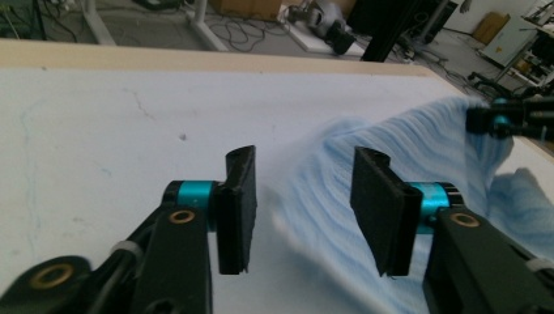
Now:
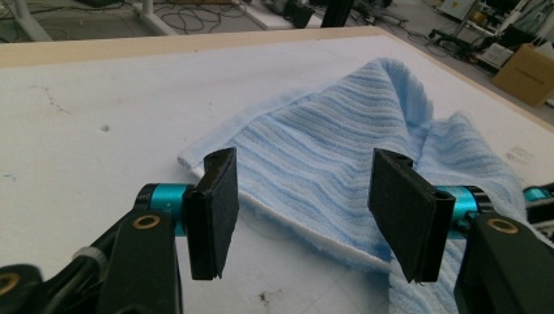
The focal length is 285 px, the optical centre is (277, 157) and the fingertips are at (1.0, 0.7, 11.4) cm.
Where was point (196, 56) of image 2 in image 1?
[261, 78]
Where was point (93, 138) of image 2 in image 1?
[173, 145]
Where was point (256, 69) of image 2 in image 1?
[314, 98]
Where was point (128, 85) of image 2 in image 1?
[202, 98]
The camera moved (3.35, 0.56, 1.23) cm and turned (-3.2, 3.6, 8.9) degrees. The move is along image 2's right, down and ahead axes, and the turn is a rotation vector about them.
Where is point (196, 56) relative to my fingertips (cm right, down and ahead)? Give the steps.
Same point in image 1: (261, 78)
Lens distortion: small
Without the rotation = (261, 78) rotated by (3.2, -3.6, -8.9) degrees = (229, 65)
Parallax in x = 229 − 196 = 33 px
Pixels from centre = 229 − 277 = -48 px
Depth = (focal length × move right − pixels from centre × move ahead) / parallax = (285 × 3.35 − (-48) × 1.23) / 33 = (954.75 − (-59.04)) / 33 = 1013.79 / 33 = 30.7 cm
Right of the camera = (x − centre x) × depth / focal length = (196 − 277) × 30.7 / 285 = -8.7 cm
Down from the camera = (y − centre y) × depth / focal length = (56 − 157) × 30.7 / 285 = -10.9 cm
Offset = (right, down, depth) − fingertips = (-8.7, -10.9, 30.7) − (1.0, 0.7, 11.4) = (-9.7, -11.6, 19.3) cm
Between the fingers? no
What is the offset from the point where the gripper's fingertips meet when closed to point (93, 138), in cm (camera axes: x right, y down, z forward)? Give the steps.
Same point in image 1: (173, 145)
Lens distortion: small
Without the rotation = (173, 145) rotated by (3.2, -3.6, -8.9) degrees = (150, 147)
Parallax in x = 150 − 93 = 57 px
Pixels from centre = 150 − 277 = -127 px
Depth = (focal length × move right − pixels from centre × move ahead) / parallax = (285 × 3.35 − (-127) × 1.23) / 57 = (954.75 − (-156.21)) / 57 = 1110.96 / 57 = 19.5 cm
Right of the camera = (x − centre x) × depth / focal length = (93 − 277) × 19.5 / 285 = -12.6 cm
Down from the camera = (y − centre y) × depth / focal length = (138 − 157) × 19.5 / 285 = -1.3 cm
Offset = (right, down, depth) − fingertips = (-12.6, -1.3, 19.5) − (1.0, 0.7, 11.4) = (-13.6, -2.0, 8.1) cm
Between the fingers? no
